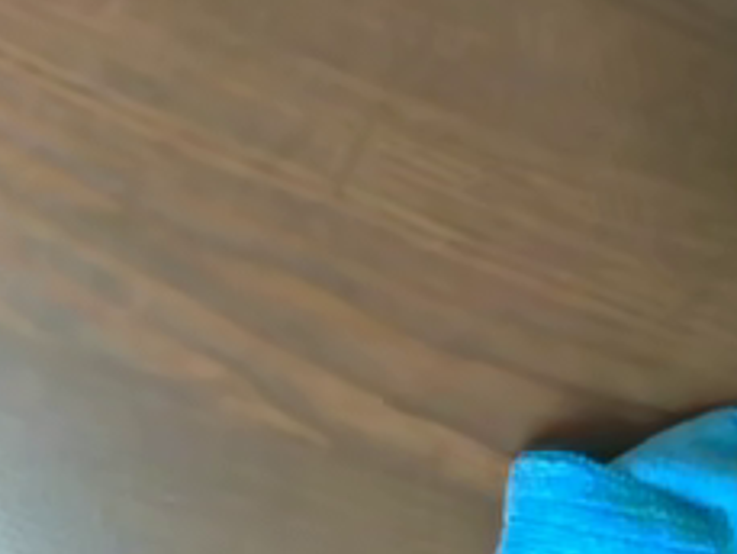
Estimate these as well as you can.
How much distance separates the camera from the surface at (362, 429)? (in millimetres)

376 millimetres or so.

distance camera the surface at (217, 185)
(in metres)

Looks like 0.374 metres.

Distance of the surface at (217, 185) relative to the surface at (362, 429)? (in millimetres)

My estimate is 101 millimetres.

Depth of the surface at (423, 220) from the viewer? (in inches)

Looks like 15.0 inches.

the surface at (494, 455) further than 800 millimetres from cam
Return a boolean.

False

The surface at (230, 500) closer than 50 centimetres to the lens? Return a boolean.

True

